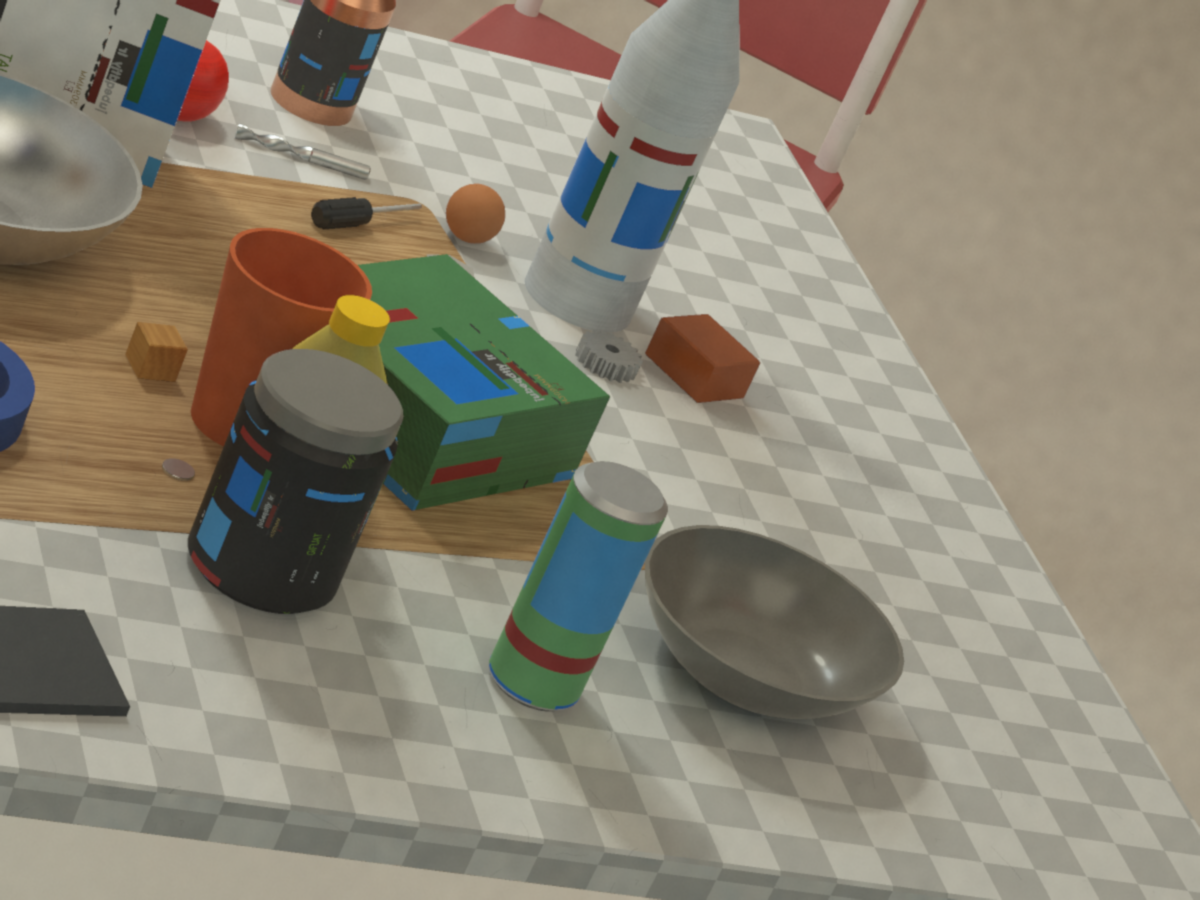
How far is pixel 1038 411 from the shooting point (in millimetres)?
4506

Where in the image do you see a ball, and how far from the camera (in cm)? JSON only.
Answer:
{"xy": [475, 213], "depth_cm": 220.0}

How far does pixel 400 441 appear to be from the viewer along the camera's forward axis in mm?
1908

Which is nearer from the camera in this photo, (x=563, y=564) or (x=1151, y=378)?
(x=563, y=564)

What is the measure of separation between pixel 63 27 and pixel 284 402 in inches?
18.04

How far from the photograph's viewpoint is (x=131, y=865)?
2.97m

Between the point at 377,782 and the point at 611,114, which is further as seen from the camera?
the point at 611,114

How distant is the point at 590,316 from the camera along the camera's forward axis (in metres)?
2.18

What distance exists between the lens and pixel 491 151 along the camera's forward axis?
2.36 meters

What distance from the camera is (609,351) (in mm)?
2146

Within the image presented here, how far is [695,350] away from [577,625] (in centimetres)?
43.4

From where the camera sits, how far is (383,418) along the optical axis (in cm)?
173.6

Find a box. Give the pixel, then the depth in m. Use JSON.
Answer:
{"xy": [474, 389], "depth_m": 1.925}

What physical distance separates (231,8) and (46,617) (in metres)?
0.82

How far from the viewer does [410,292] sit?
2.00 m

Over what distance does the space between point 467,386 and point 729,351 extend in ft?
0.96

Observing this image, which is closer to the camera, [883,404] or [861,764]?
[861,764]

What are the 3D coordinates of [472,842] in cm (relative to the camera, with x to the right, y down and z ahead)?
(-6.4, 19.7, 167.9)

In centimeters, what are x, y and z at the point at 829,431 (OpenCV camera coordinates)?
(15.1, -1.2, 219.9)
